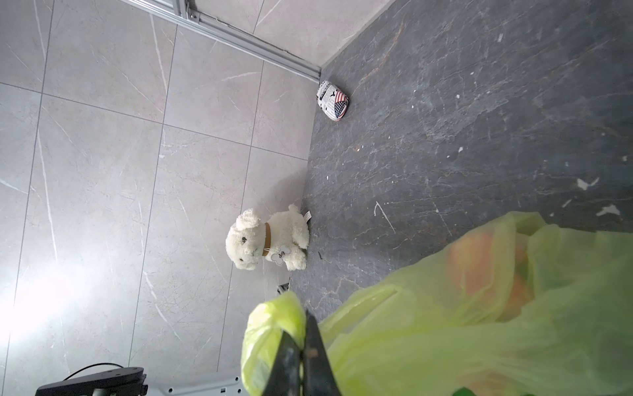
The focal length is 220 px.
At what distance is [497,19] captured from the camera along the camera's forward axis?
0.262 meters

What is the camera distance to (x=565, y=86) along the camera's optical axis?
20.3cm

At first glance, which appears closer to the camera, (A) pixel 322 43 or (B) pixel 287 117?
(A) pixel 322 43

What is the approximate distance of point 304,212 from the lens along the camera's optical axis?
69.3 cm

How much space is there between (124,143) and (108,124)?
0.054m

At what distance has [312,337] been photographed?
0.077 m

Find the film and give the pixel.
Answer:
[476, 267]

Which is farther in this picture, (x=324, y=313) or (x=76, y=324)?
(x=76, y=324)

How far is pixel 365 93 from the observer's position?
481 mm

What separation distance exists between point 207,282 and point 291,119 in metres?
0.576

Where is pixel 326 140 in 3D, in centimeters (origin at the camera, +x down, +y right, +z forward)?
(-15.3, 5.9, 62.3)

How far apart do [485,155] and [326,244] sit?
0.367 metres

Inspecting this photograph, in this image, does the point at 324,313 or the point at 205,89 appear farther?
the point at 205,89

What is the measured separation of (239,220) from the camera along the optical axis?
1.918 feet

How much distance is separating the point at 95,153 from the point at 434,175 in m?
0.782

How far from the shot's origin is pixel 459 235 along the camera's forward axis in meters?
0.269

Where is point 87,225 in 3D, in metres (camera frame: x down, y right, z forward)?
(0.066, -0.570, 0.580)

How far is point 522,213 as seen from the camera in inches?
8.62
